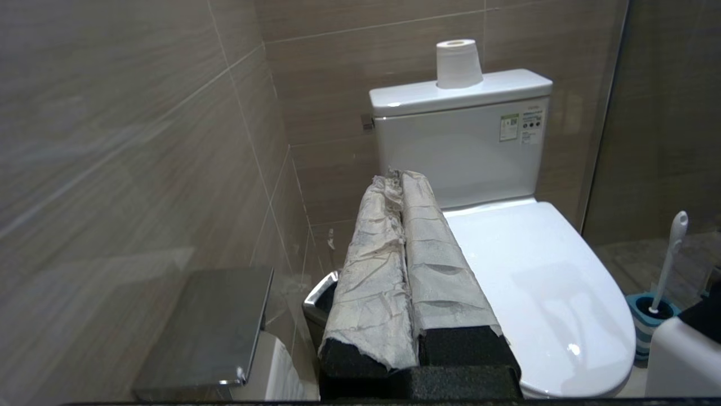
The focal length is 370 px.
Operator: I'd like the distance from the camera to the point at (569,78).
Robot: 107.4 cm
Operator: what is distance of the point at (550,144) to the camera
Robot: 117.1 cm
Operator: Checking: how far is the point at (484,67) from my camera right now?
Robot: 106.5 cm
